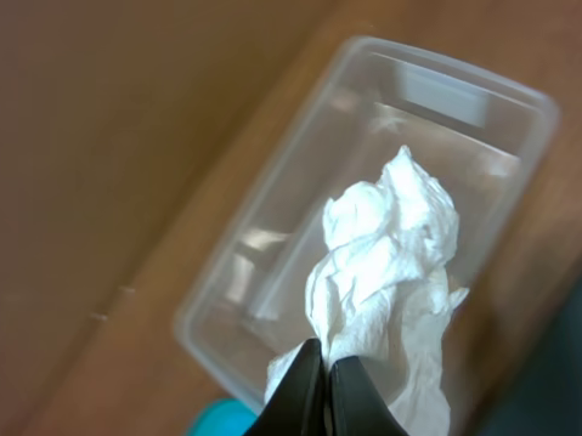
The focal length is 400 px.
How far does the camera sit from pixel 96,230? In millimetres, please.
It's about 436 millimetres away.
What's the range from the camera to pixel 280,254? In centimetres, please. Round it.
About 43 centimetres from the camera.
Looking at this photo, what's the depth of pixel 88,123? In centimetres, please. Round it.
The depth is 36 centimetres.
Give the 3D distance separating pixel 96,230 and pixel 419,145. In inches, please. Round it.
The distance is about 14 inches.
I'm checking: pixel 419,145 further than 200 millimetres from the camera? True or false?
True.
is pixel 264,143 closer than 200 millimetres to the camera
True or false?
False.
